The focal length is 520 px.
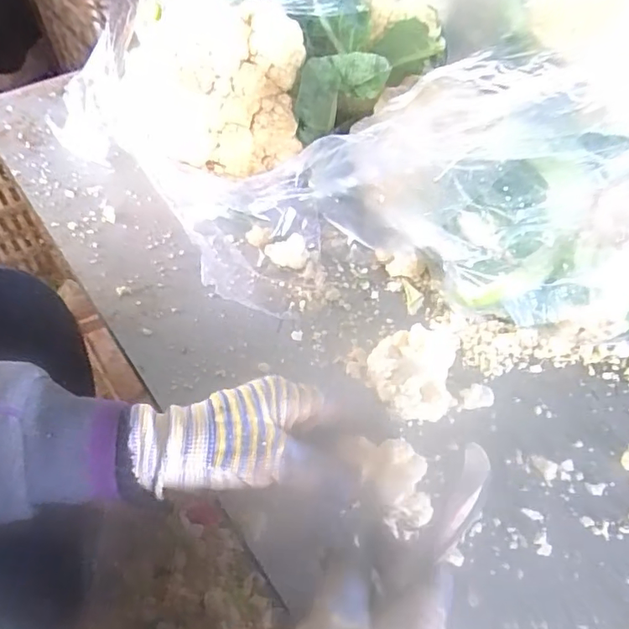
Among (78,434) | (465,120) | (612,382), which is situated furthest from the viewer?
(612,382)

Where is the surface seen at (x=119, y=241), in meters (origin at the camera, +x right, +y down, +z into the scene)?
(-0.183, -0.066, 0.490)

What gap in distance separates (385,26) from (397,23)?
0.01 metres

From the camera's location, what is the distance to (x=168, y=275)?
46.5 cm

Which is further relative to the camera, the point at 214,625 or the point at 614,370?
the point at 214,625

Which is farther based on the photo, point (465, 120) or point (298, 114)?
point (298, 114)

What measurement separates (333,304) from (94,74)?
331mm

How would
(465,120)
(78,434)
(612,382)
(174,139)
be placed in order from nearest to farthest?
(78,434), (465,120), (612,382), (174,139)

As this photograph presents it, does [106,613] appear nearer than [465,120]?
No

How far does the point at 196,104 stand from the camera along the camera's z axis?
443 millimetres

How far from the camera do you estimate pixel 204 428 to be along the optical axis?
277 millimetres

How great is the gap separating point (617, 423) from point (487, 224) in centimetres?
17.4

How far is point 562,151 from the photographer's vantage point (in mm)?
339

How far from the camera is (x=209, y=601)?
0.51 m

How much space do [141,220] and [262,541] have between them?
0.33m

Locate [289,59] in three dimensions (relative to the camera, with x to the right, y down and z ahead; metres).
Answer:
(-0.022, -0.208, 0.454)

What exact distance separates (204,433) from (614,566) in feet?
0.87

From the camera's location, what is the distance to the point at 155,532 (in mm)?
559

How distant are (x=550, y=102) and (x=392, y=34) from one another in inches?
8.70

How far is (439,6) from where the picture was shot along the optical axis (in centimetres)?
48.2

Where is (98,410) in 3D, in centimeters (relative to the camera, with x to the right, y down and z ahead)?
(-11.8, 5.4, 27.7)

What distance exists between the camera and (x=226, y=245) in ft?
1.55

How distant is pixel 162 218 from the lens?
1.681ft
